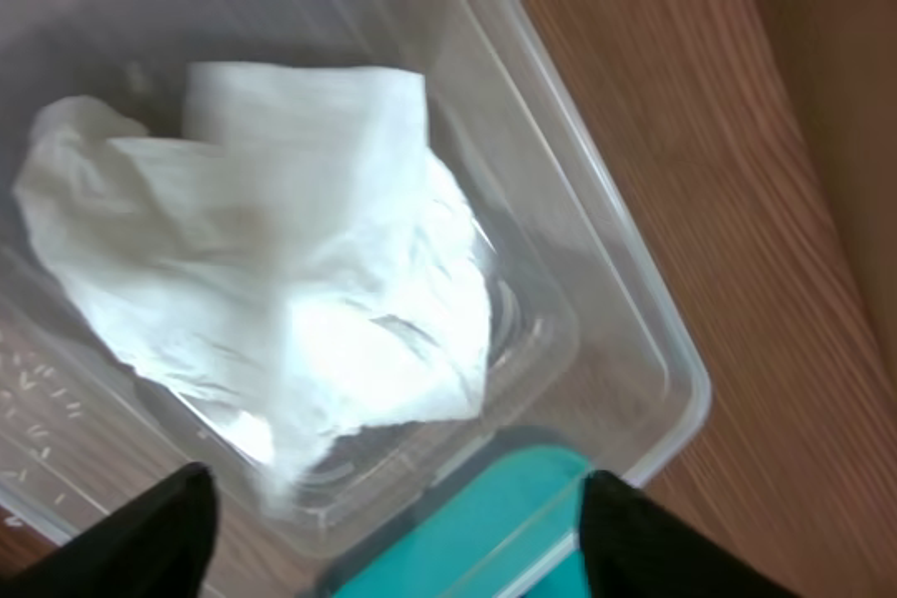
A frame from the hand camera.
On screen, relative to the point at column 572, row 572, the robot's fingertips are higher.
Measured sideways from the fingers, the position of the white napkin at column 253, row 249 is 5.5 cm to the left.
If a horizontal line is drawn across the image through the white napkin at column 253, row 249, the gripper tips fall below it.
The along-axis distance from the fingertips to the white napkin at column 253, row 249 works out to 11.9 cm.
